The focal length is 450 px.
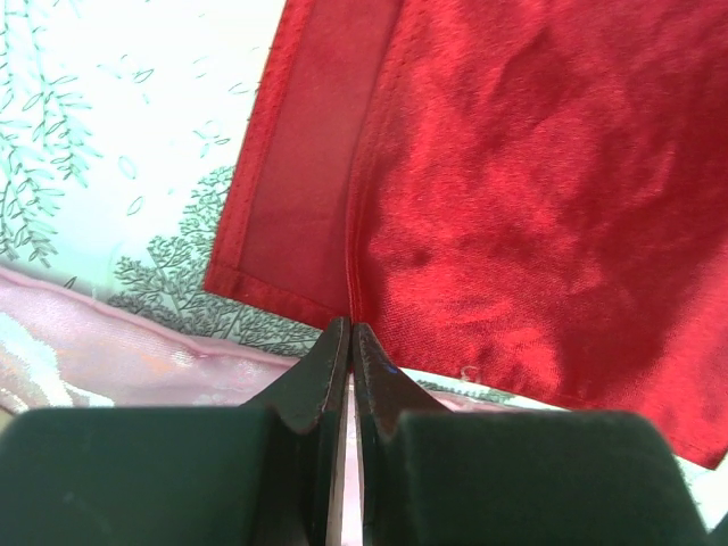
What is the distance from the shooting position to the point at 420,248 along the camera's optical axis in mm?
165

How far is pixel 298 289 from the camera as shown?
0.162 meters

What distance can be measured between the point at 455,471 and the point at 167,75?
0.463 feet

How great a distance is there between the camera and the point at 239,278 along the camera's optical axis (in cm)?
15.7

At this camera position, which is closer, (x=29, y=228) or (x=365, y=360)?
(x=365, y=360)

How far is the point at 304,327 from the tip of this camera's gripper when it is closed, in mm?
26

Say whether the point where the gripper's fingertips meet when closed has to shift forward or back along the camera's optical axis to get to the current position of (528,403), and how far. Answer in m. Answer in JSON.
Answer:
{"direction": "forward", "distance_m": 0.045}

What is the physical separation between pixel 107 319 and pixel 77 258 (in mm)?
25

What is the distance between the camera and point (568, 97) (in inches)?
6.14

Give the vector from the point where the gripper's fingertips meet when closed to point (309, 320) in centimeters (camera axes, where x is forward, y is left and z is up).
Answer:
(1.8, 1.5, 0.2)

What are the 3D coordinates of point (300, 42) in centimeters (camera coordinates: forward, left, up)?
(13.6, 1.7, 7.2)

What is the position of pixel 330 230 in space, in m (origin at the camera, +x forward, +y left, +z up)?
(0.157, 0.009, 0.016)

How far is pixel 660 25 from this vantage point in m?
0.152

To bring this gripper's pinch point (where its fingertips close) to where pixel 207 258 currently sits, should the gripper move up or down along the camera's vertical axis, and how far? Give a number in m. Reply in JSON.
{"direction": "up", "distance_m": 0.024}

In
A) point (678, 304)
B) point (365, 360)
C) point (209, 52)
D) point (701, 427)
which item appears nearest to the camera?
point (365, 360)

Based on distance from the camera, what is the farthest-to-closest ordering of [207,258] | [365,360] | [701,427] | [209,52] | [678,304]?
[701,427] > [678,304] > [207,258] > [209,52] > [365,360]

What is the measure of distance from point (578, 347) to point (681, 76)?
109 mm

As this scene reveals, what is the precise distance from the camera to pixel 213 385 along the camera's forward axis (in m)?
0.149

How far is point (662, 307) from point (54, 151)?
23.5cm

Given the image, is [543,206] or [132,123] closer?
[132,123]

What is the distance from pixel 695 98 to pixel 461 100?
0.090 metres

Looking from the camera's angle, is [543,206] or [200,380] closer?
[200,380]

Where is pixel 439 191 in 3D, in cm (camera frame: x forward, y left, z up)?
(16.0, -3.0, 3.1)

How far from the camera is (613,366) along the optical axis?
194 millimetres

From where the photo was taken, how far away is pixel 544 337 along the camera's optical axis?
0.185 meters

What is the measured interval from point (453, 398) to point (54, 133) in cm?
17.0

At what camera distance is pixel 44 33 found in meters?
0.124
